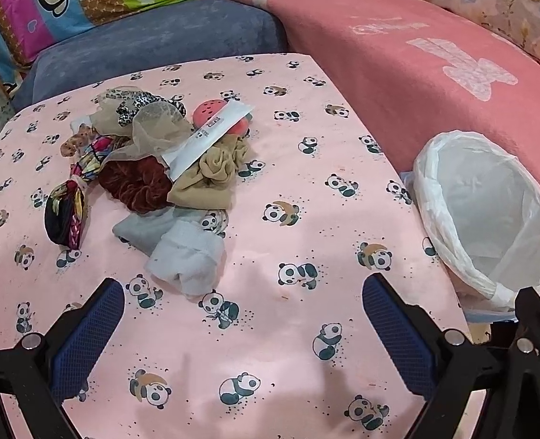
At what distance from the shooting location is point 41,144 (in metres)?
0.370

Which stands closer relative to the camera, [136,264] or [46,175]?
[136,264]

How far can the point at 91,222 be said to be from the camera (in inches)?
11.23

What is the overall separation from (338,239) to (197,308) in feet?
0.480

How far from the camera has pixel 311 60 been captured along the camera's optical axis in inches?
19.91

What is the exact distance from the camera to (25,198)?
301mm

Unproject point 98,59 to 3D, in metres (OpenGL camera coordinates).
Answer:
(-0.413, 0.384, -0.542)

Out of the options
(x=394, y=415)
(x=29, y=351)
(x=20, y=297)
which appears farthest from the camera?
(x=20, y=297)

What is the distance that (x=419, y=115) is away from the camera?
0.464 meters

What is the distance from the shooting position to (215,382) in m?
0.205

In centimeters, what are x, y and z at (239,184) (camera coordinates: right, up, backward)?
(-3.4, 3.8, -31.8)

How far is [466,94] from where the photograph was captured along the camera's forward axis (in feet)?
1.253

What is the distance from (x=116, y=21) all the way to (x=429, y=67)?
0.971 m

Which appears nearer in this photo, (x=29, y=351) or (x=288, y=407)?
(x=29, y=351)

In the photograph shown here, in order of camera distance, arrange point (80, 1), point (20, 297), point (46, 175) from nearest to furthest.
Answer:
point (20, 297)
point (46, 175)
point (80, 1)

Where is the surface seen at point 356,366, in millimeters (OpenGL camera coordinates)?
(73, -122, -213)

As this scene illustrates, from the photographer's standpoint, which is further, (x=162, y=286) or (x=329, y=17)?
(x=329, y=17)

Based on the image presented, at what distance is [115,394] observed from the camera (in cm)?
19.0

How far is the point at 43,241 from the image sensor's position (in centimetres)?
26.8

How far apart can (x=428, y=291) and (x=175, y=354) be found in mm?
234

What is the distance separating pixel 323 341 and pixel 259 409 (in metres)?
0.076

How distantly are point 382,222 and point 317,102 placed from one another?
21.9 centimetres

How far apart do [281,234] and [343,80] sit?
483 mm
